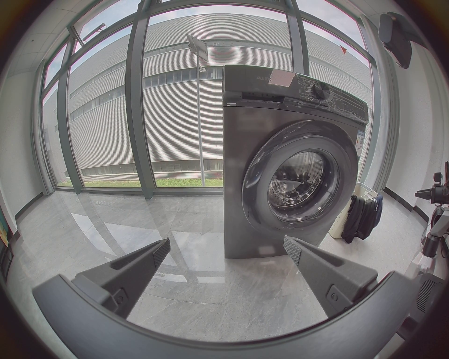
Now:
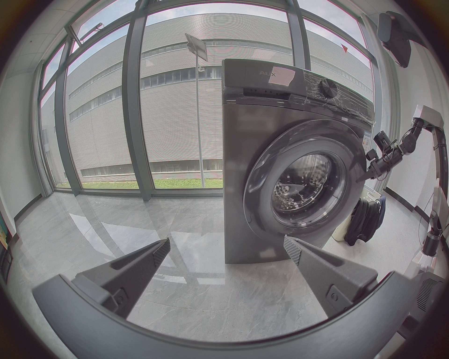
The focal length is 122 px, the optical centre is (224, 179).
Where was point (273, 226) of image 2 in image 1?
[270, 220]
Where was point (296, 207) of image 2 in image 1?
[292, 204]
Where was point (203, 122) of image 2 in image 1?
[204, 121]
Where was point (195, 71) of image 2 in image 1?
[196, 71]
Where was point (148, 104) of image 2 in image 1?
[150, 104]
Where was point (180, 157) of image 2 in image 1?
[181, 156]
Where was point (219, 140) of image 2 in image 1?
[220, 140]
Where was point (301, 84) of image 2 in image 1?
[295, 87]
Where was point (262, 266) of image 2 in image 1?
[260, 261]
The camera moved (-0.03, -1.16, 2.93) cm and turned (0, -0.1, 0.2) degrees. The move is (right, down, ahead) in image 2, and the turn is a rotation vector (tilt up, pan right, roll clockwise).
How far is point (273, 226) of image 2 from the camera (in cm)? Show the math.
Same point in image 1: (270, 220)
Lens distortion: too large to triangulate
Estimated depth: about 41.2 cm
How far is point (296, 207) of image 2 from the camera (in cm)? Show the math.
Same point in image 1: (292, 204)
Lens distortion: too large to triangulate
Estimated depth: about 48.4 cm
